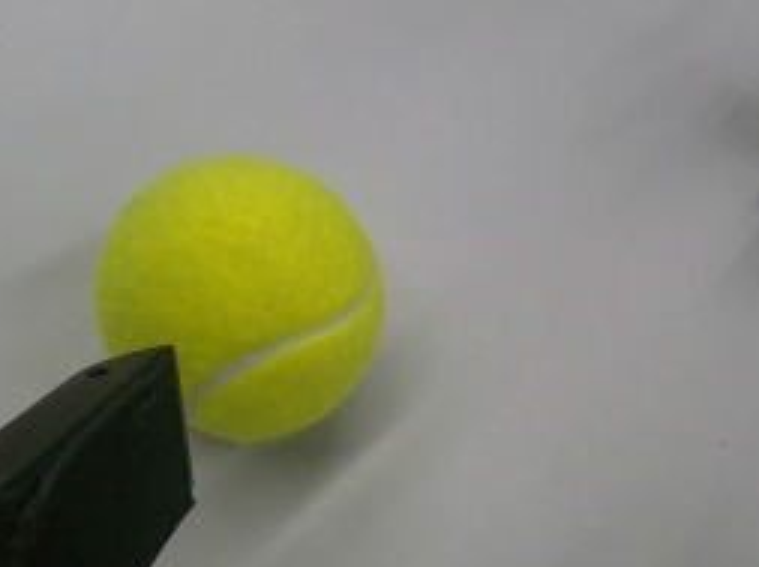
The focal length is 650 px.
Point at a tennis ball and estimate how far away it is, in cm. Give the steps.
Position in the image: (241, 298)
Edge pixels: (134, 195), (351, 388)
Size in pixels = √((351 - 134)² + (388 - 195)²) = 290 px
Physical size ≈ 6.2 cm
Distance = focal length · physical size / size in pixels = 650 · 6.2 / 290 = 13.9 cm
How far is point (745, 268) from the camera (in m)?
0.260
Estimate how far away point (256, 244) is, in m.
0.128
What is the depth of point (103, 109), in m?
0.216
